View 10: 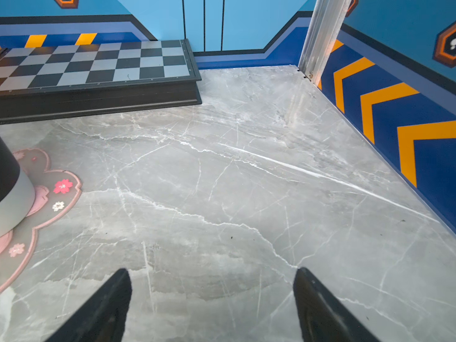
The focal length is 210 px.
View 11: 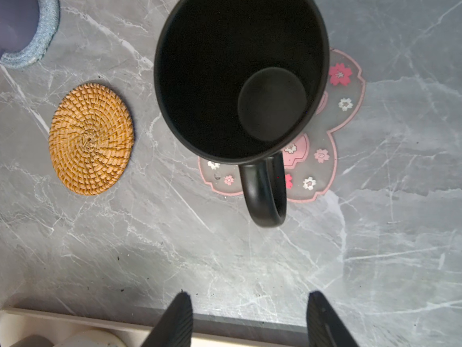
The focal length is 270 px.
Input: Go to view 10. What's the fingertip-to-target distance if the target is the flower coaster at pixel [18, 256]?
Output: 6.9 inches
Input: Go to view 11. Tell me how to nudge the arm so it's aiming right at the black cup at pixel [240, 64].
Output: Left 0.2 inches, up 2.0 inches
